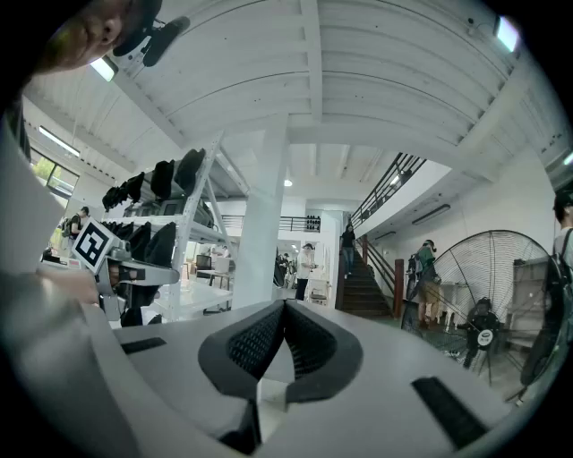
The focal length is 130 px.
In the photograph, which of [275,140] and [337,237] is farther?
[337,237]

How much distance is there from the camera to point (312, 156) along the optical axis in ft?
19.122

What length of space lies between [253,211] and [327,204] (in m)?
7.335

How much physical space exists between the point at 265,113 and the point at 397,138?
5.046 feet

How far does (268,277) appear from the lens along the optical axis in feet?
3.087

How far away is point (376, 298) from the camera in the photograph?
9.208ft

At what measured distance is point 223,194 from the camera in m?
1.174

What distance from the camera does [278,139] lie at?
3.705 ft

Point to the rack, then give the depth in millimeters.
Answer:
[186,224], 510 millimeters

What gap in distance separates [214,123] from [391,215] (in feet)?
13.285

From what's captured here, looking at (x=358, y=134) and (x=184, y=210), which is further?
(x=358, y=134)

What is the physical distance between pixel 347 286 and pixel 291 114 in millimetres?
3818

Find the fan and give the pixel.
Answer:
(501, 285)

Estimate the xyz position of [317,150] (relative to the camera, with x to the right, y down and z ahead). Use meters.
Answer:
(1.382, -3.668, 5.620)

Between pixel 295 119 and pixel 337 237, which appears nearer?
pixel 295 119

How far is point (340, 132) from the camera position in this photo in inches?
47.53

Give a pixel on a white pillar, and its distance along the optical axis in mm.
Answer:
[260,232], 931 mm

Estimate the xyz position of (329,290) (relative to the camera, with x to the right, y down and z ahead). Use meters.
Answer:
(0.891, 1.297, 2.679)

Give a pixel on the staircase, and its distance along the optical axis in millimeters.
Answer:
(363, 285), 3289 millimeters

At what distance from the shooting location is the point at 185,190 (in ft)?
1.743

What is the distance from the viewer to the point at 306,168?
682.3 centimetres
